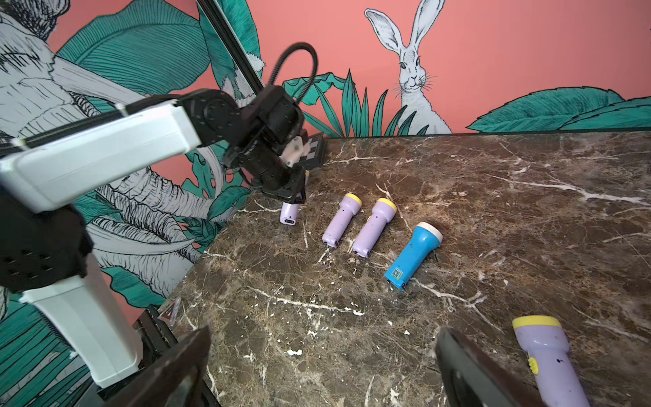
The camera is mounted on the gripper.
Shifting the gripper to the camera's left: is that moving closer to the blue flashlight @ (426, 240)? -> No.
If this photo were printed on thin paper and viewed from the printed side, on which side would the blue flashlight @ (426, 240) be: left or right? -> Right.
